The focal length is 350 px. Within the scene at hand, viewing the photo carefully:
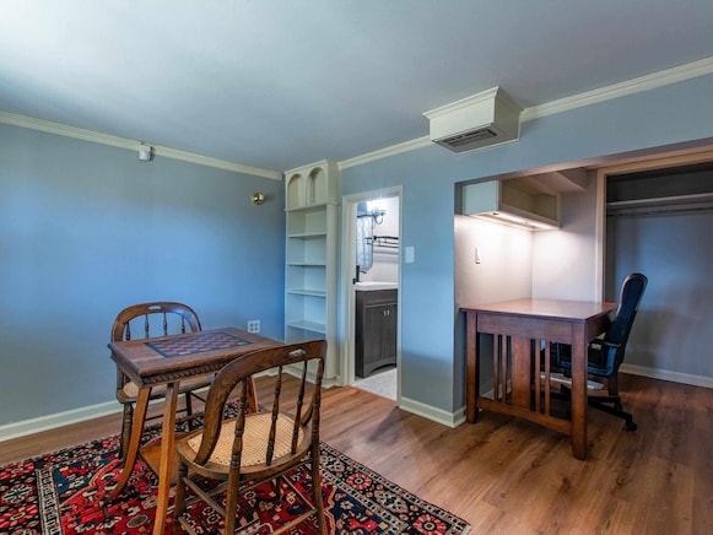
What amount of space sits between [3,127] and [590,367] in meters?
4.41

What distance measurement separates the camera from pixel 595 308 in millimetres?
2778

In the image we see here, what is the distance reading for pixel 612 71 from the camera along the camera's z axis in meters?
1.79

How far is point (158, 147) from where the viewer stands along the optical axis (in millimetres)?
2927

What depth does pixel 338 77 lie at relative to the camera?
185 centimetres

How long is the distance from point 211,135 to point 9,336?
193 cm

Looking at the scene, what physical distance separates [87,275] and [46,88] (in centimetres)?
127

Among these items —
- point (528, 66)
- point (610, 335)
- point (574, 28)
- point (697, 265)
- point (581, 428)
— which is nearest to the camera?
point (574, 28)

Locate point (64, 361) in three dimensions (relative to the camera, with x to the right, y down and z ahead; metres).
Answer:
(-2.11, 0.68, 2.51)

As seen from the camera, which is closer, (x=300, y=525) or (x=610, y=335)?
(x=300, y=525)

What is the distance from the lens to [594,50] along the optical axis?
1622 millimetres

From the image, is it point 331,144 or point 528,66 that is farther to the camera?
point 331,144

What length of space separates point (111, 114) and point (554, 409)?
3882mm

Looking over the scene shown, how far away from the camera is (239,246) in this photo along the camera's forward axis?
11.4 ft

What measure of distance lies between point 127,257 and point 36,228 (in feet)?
1.87

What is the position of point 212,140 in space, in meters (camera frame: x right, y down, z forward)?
(-1.15, -1.01, 2.78)

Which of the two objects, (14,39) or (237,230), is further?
(237,230)

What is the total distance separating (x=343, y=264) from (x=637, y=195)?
10.8ft

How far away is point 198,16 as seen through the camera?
1388 mm

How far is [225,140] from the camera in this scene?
2786 millimetres

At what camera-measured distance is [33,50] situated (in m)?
1.60

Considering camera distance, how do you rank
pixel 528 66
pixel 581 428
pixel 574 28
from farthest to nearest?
1. pixel 581 428
2. pixel 528 66
3. pixel 574 28

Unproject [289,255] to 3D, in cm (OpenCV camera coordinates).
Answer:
(-74, -13, 383)
